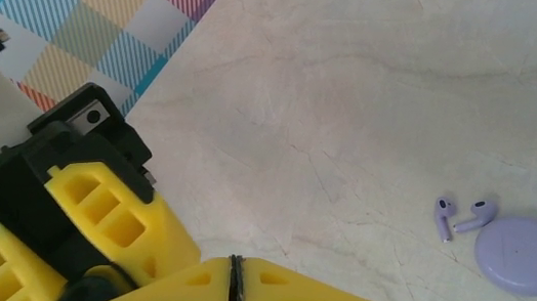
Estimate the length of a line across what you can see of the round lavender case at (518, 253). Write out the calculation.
Actual size ≈ 4.7 cm
Edges: (518, 217), (518, 294)
Size in pixels = 294 - 217 = 77 px
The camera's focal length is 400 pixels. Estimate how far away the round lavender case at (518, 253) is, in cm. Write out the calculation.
Distance from the camera = focal length · actual size / size in pixels = 400 · 4.7 / 77 = 24.4 cm
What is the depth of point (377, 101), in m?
0.388
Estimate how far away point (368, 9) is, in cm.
44.5
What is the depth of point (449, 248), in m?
0.294
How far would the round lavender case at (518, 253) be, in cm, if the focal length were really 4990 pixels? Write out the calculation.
Distance from the camera = focal length · actual size / size in pixels = 4990 · 4.7 / 77 = 304.6 cm
